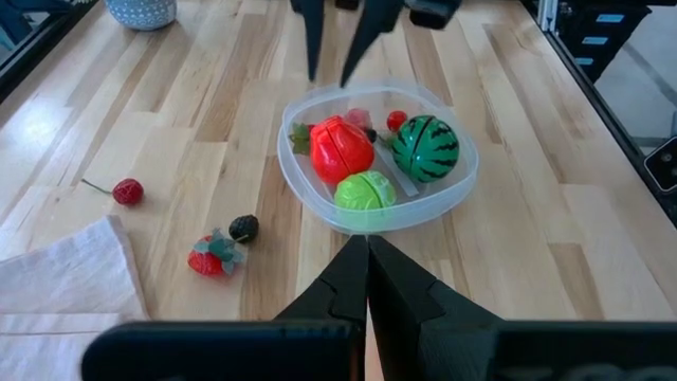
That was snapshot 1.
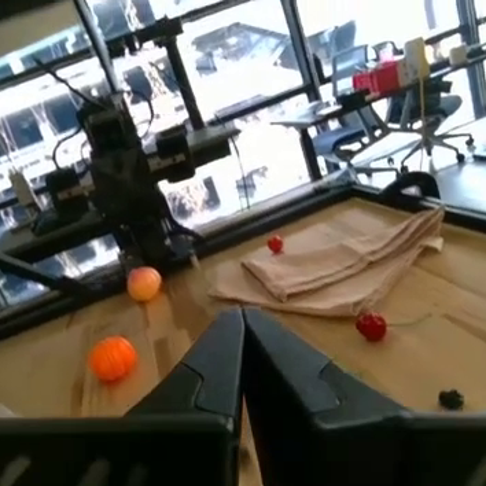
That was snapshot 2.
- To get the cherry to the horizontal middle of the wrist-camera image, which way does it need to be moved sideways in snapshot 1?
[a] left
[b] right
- [b] right
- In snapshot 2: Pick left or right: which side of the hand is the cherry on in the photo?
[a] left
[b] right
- [b] right
